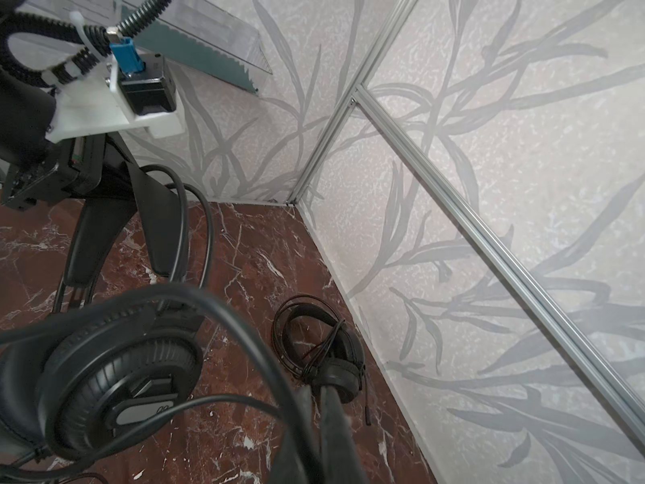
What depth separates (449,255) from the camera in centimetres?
61.4

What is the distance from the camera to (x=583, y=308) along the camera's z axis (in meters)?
0.459

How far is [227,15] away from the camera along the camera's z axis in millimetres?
524

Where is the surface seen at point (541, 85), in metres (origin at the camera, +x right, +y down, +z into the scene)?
(0.378, -0.254, 0.491)

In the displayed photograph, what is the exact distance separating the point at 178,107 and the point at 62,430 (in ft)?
0.719

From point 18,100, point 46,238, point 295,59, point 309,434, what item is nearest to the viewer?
point 309,434

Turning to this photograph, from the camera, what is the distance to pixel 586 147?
1.480 feet

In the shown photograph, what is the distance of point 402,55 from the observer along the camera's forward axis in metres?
0.680

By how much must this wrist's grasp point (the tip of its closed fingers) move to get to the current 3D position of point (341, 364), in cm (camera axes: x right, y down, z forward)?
(4.0, 17.3, 43.8)

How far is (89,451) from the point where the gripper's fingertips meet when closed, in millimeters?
183

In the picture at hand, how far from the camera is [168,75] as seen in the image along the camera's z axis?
20.1 cm

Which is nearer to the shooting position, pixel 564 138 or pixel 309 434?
pixel 309 434

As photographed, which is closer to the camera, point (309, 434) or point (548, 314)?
point (309, 434)

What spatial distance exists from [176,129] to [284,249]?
582mm

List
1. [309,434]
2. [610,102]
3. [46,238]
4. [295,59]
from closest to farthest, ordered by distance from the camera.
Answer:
1. [309,434]
2. [610,102]
3. [46,238]
4. [295,59]

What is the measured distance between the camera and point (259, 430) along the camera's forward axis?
0.478 meters

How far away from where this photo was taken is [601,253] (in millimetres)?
443

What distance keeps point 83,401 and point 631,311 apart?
657 millimetres

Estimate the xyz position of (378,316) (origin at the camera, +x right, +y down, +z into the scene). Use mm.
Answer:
(152, 191, 755)

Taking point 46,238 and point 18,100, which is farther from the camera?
point 46,238

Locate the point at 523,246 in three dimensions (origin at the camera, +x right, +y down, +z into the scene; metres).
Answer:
(0.367, 0.008, 0.515)

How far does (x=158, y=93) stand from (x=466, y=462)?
800mm

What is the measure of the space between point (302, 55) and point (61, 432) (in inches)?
28.61

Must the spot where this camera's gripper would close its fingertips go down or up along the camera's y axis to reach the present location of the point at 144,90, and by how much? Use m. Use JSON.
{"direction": "up", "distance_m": 0.152}

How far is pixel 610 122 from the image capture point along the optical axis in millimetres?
432

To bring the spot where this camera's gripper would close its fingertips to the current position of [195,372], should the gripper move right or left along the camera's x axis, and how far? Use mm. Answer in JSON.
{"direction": "left", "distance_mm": 101}

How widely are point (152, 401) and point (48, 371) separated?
6.4 cm
